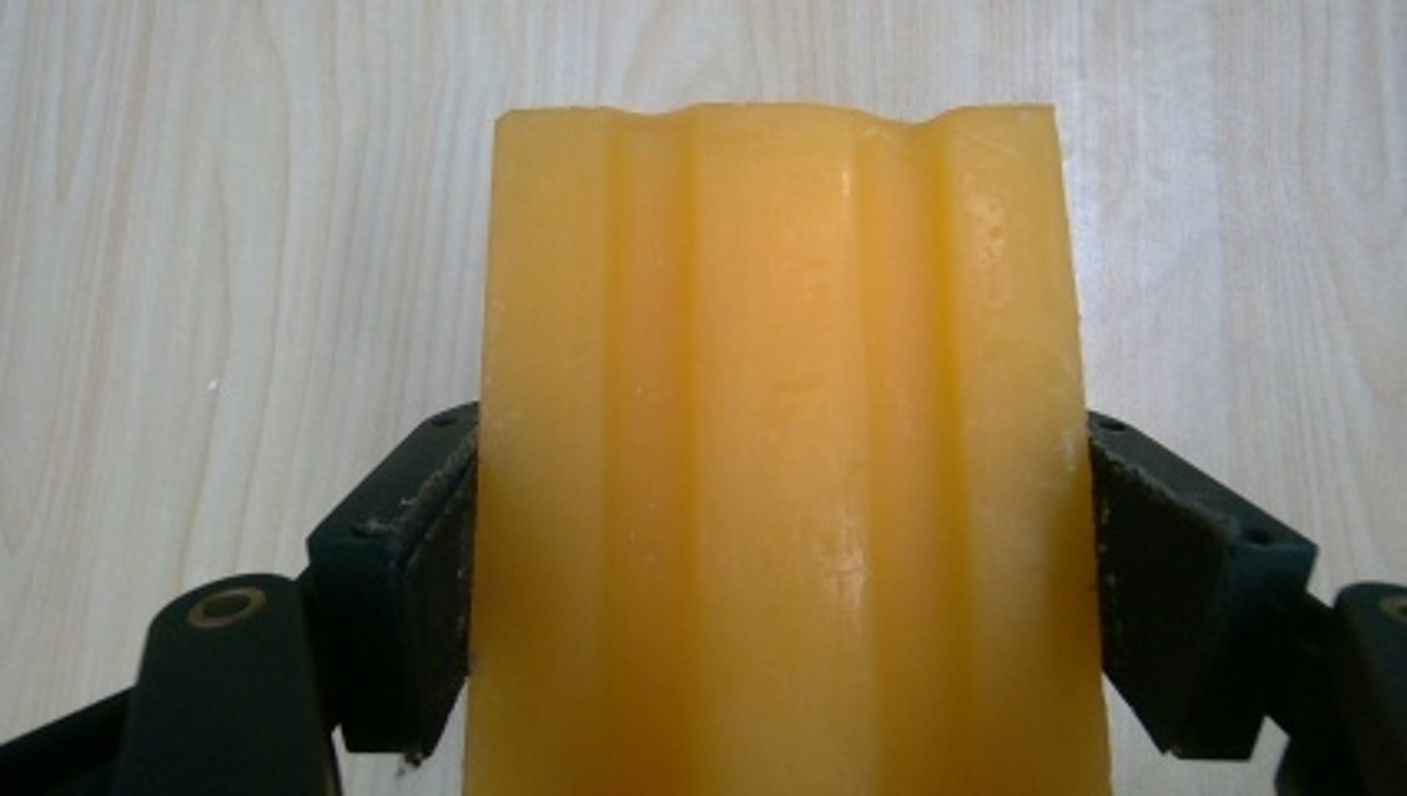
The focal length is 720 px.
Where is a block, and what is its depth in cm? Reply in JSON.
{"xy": [781, 462], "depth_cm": 7.6}
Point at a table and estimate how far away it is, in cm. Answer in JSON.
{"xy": [214, 250], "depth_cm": 20.2}
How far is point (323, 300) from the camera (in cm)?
19.8
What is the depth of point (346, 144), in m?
0.20
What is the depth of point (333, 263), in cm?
19.9
